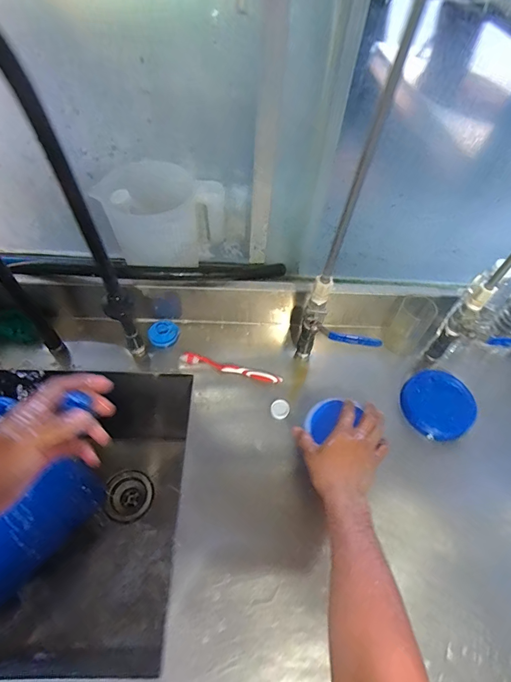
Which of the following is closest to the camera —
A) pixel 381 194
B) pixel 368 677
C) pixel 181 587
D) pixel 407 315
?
pixel 368 677

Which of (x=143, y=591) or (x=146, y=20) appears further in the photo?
(x=143, y=591)

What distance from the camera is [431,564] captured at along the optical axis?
1.867 feet

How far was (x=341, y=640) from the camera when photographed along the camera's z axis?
0.355 meters

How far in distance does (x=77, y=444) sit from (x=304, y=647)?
397mm

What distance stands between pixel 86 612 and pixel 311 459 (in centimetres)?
63.2

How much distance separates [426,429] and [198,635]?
0.459 meters

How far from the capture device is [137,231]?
2.024 ft

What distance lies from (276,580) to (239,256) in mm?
577

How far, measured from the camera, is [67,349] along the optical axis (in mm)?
721

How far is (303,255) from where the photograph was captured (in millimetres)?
749

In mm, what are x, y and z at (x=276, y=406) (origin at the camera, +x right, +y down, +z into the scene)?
(36, 112, 672)

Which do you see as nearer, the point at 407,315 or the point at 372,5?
the point at 372,5

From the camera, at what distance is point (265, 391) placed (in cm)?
69.4

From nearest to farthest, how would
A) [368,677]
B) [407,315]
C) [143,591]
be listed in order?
[368,677], [407,315], [143,591]

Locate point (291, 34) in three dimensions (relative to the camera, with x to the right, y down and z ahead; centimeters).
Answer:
(4.3, -36.2, 46.5)

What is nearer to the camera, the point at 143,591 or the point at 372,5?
the point at 372,5

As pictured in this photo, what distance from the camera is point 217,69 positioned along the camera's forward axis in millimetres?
537

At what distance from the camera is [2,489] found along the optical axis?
32.8 centimetres

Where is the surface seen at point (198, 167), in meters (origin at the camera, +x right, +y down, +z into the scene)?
(-0.095, -0.288, 0.653)

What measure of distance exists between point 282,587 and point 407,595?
0.565 ft

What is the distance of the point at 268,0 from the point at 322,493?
1.929 feet

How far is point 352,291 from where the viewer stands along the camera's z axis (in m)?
0.686
